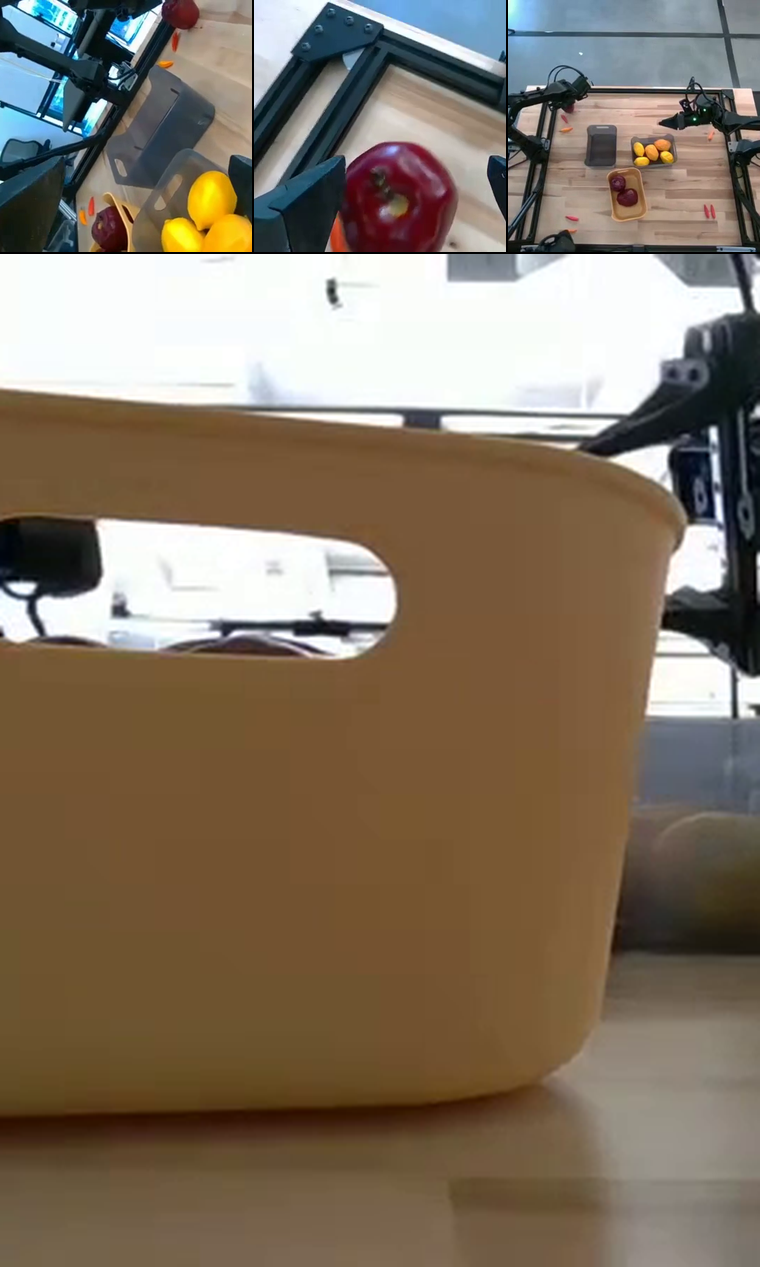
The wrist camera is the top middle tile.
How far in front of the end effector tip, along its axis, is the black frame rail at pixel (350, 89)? About 0.092 m
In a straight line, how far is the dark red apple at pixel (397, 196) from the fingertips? About 0.017 m
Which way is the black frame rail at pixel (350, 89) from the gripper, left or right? Left
